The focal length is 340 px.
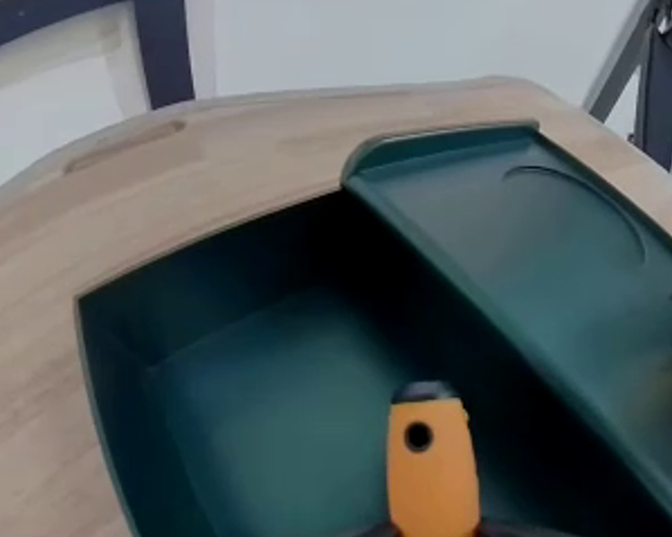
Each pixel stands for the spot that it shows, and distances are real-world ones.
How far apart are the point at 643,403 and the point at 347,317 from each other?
0.131 meters

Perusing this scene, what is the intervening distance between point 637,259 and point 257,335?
0.178 m

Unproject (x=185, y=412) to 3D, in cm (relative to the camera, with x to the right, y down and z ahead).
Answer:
(-6.6, 5.7, 13.5)

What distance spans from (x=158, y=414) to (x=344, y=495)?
0.083 metres

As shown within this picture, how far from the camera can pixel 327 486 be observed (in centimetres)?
11.3

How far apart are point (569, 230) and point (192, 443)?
0.182 m

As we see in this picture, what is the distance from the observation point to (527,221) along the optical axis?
0.129 m

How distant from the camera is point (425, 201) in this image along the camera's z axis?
13.4 centimetres

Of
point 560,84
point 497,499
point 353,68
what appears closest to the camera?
point 497,499

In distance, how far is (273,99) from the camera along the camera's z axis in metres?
0.375

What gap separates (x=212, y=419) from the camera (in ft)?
0.438

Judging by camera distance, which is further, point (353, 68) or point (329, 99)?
point (353, 68)

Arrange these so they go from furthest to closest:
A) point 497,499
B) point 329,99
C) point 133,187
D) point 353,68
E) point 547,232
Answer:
1. point 353,68
2. point 329,99
3. point 133,187
4. point 547,232
5. point 497,499

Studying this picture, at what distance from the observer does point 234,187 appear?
25.7 cm

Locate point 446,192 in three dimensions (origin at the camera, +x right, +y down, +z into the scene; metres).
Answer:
(0.044, -0.033, 0.139)

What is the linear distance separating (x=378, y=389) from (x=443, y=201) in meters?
0.084

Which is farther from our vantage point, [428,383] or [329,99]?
[329,99]

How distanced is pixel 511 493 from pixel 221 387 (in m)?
0.132

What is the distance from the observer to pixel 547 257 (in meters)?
0.115

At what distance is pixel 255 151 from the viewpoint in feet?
0.964

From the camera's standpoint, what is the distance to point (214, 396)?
14.0 cm

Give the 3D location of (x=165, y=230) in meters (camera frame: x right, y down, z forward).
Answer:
(-0.110, -0.028, 0.226)

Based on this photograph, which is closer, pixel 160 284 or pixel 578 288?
pixel 578 288
